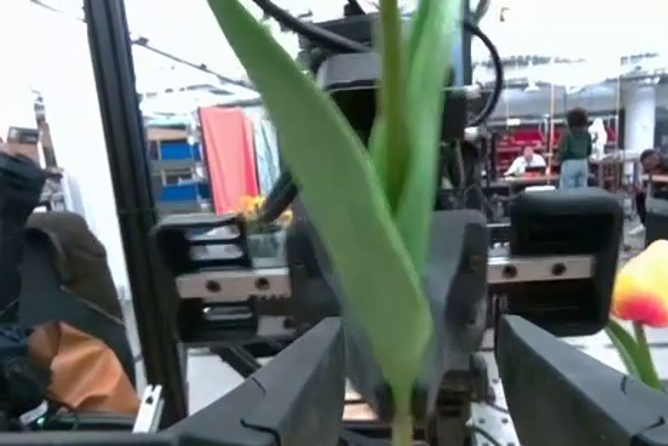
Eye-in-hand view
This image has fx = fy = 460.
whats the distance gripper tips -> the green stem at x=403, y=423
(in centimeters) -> 2.7 cm.
